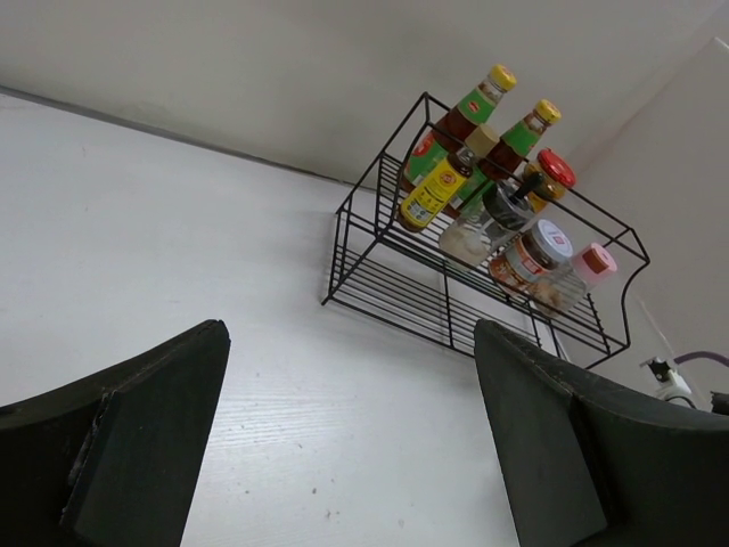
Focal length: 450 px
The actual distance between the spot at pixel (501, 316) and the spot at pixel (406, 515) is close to 437 mm.
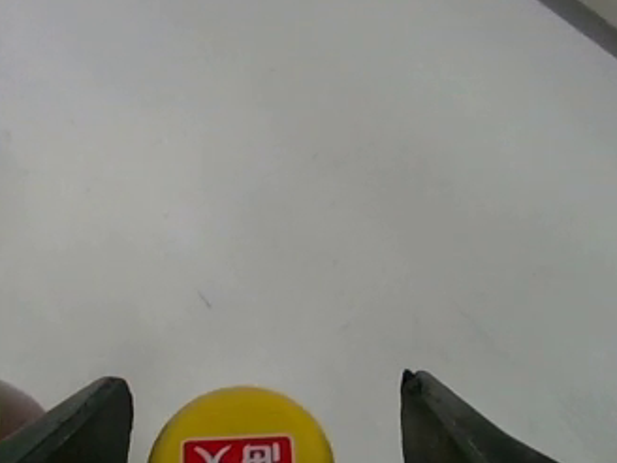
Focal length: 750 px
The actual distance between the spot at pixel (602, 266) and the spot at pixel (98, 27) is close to 309 mm.
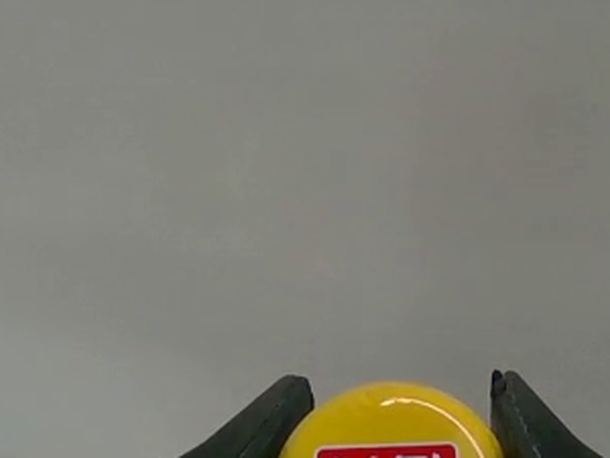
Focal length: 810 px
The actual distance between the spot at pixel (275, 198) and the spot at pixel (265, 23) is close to 81 mm.
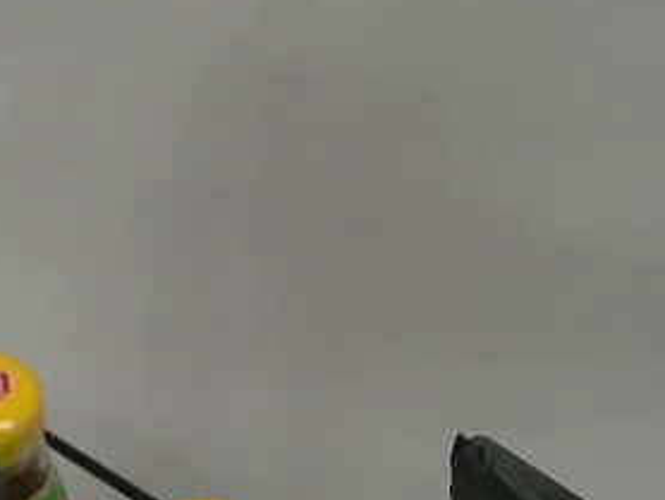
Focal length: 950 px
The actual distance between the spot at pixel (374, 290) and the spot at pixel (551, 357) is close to 81 mm.
